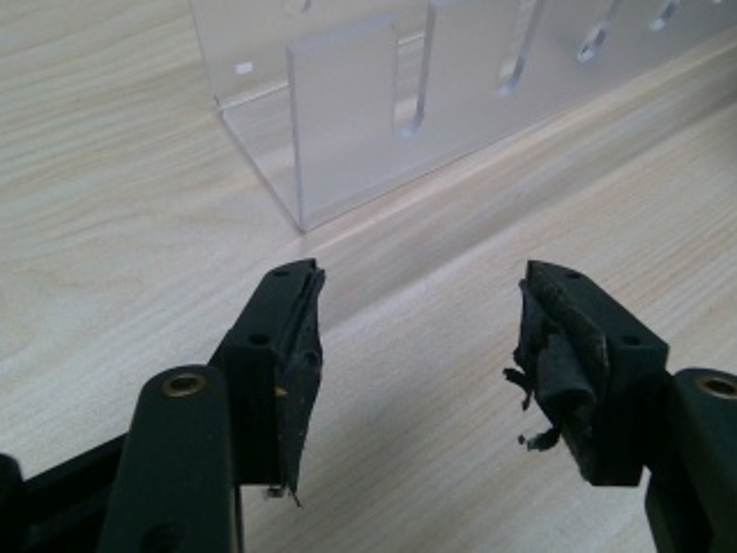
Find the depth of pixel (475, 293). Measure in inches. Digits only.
6.3
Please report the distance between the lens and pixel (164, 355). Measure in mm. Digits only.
144
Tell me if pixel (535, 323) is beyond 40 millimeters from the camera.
Yes
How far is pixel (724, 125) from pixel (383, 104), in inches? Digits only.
6.6
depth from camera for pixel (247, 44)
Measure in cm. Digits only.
17.3
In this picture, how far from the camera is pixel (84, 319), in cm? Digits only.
14.8
